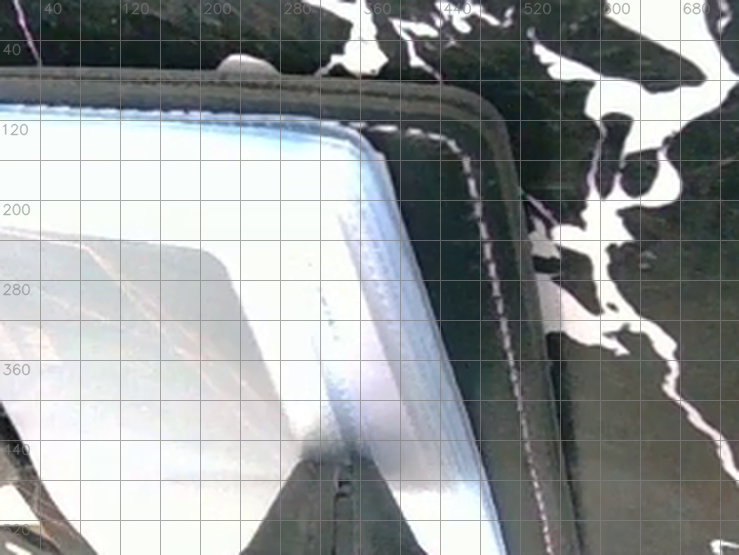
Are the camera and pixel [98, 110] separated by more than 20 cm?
no
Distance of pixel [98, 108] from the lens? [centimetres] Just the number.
11.9
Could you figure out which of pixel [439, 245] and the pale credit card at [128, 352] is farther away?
pale credit card at [128, 352]
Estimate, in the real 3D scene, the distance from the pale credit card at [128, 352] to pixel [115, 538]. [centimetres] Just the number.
5.7
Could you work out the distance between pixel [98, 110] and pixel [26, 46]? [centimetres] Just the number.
2.0
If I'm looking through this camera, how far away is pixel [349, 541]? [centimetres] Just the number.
11.0
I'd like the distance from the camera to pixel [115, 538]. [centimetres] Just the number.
18.2
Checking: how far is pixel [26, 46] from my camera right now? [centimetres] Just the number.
13.1
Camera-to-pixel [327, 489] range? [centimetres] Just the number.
12.8
